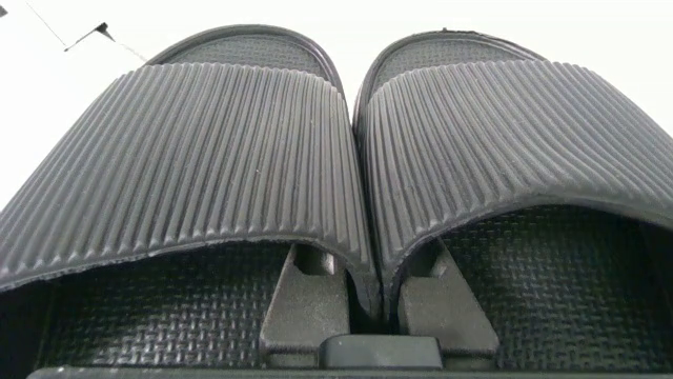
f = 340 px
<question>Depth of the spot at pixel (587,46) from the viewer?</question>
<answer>I'd estimate 13.8 inches.</answer>
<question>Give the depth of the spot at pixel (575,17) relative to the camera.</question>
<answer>14.2 inches, roughly.</answer>
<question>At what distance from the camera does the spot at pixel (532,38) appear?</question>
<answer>That's 14.1 inches.</answer>
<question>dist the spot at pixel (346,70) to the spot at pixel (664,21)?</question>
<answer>Around 12.1 inches, point to point.</answer>
